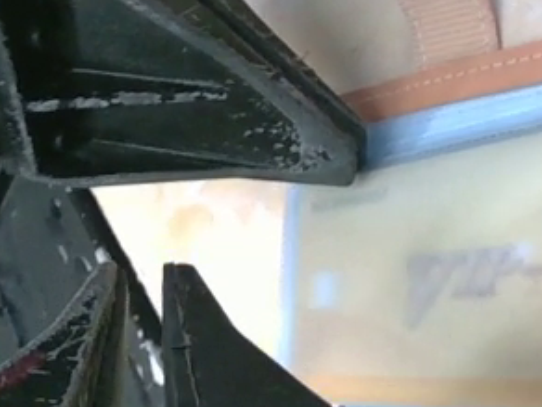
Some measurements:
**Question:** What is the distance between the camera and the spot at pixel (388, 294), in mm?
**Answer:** Approximately 192 mm.

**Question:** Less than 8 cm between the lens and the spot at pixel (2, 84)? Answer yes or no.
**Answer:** No.

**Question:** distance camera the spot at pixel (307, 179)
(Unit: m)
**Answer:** I'd estimate 0.20 m.

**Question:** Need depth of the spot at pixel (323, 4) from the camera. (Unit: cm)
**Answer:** Close to 22 cm.

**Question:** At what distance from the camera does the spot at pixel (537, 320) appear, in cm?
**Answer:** Depth: 16 cm.

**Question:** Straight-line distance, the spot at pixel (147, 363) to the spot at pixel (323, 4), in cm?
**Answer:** That's roughly 13 cm.

